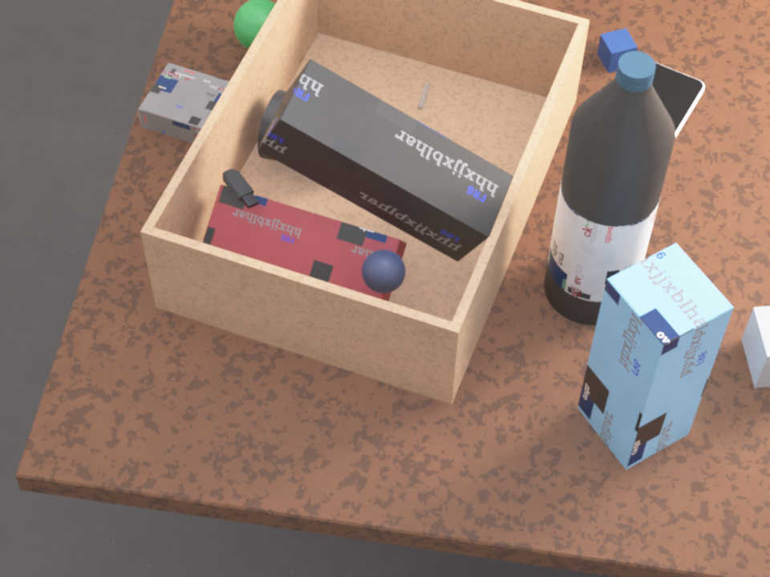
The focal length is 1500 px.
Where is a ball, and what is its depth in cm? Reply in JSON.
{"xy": [383, 271], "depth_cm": 133.7}
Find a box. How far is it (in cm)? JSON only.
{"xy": [180, 102], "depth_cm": 154.2}
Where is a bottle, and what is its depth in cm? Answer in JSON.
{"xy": [608, 188], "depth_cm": 125.8}
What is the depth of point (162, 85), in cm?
155.6
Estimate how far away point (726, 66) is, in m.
1.620
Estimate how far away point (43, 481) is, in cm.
132.7
